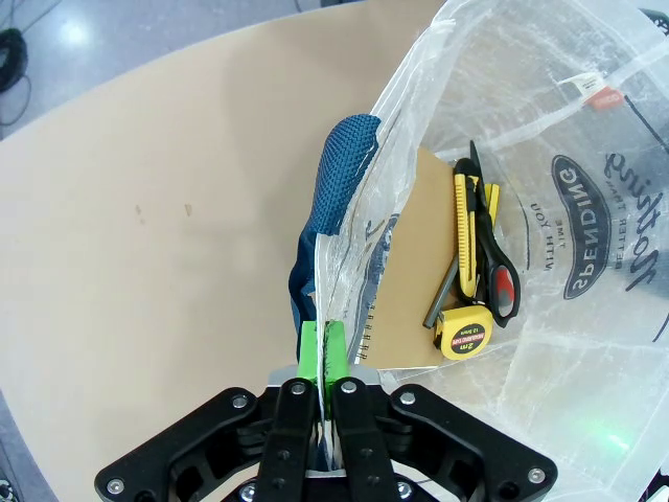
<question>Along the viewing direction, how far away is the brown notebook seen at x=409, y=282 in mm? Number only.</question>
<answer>353</answer>
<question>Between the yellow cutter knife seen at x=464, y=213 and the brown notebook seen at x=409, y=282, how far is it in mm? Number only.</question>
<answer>89</answer>
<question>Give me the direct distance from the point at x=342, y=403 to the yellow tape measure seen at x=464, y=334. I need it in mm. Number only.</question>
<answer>288</answer>
